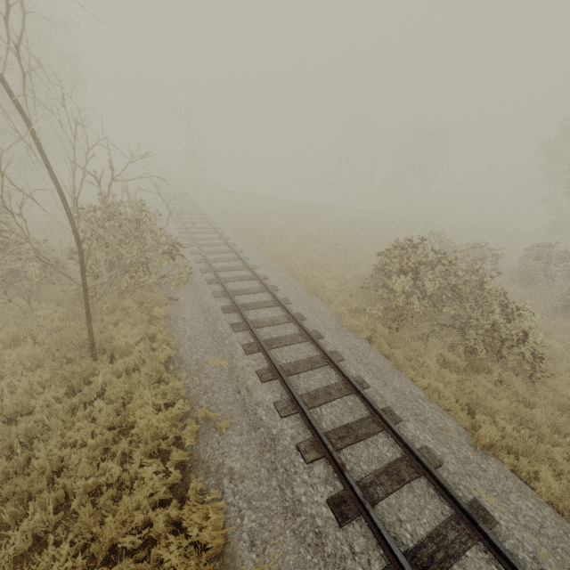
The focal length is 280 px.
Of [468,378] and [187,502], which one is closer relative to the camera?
[187,502]

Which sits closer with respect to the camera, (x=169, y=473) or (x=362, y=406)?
(x=169, y=473)

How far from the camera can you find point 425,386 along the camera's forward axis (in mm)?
8047

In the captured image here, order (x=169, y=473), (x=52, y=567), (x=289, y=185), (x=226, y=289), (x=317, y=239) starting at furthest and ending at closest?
1. (x=289, y=185)
2. (x=317, y=239)
3. (x=226, y=289)
4. (x=169, y=473)
5. (x=52, y=567)

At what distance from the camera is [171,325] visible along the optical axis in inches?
342

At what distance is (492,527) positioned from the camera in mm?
4629

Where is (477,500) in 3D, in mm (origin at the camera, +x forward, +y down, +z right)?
(4973, 3768, 3364)

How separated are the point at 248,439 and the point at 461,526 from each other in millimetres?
3808

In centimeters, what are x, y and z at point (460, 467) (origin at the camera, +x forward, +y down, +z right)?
(563, 360, 348)

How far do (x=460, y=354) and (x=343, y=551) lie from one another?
7.03m

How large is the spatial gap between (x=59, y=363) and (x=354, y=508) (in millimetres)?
7196

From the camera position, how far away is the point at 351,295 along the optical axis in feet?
42.1

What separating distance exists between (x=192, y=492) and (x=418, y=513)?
3711mm

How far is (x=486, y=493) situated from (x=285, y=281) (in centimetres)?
887

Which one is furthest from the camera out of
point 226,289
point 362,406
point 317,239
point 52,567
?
point 317,239

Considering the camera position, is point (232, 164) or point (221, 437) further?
point (232, 164)

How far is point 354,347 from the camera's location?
8758 millimetres

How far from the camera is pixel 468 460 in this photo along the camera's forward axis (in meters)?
5.89

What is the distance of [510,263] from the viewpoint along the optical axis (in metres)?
19.3

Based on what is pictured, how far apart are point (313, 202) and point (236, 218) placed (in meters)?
16.3
